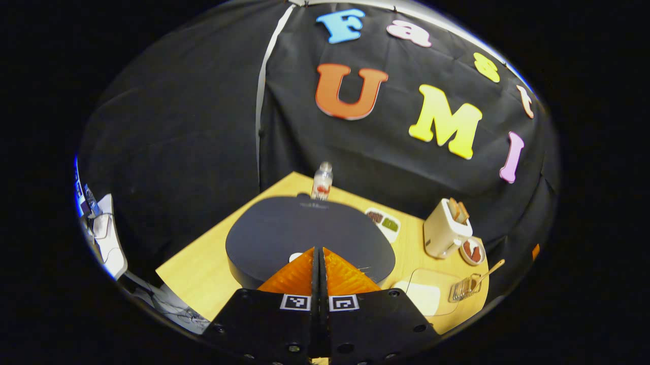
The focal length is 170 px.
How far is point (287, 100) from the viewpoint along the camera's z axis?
67.1cm

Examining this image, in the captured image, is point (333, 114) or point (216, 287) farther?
point (333, 114)

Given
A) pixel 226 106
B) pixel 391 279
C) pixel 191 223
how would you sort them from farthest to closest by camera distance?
pixel 191 223 > pixel 226 106 > pixel 391 279

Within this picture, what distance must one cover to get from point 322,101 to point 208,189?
0.75m

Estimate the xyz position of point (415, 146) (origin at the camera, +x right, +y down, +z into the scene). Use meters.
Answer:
(0.385, -0.188, 0.604)

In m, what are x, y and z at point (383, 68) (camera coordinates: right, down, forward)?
(0.251, -0.571, 0.494)

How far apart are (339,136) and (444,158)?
490 millimetres

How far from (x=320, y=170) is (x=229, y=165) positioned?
1.783 ft

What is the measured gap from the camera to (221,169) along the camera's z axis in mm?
709

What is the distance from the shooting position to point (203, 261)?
28.3 centimetres

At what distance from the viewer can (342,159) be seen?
73.4 centimetres

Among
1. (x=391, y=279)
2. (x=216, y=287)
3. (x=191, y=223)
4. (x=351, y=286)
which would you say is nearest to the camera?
(x=351, y=286)

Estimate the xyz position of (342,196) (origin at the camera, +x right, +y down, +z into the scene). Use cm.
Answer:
(7.1, 5.6, 67.8)

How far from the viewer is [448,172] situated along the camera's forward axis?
57.2cm

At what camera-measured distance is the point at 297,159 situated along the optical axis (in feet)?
2.75

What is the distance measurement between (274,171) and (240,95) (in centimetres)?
51.9

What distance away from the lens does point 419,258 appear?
0.42 metres

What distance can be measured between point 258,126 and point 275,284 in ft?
2.89

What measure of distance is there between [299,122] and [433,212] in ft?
2.43

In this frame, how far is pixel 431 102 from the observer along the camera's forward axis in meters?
0.50

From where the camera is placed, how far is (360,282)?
8.7 centimetres

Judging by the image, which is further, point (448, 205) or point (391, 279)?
point (448, 205)
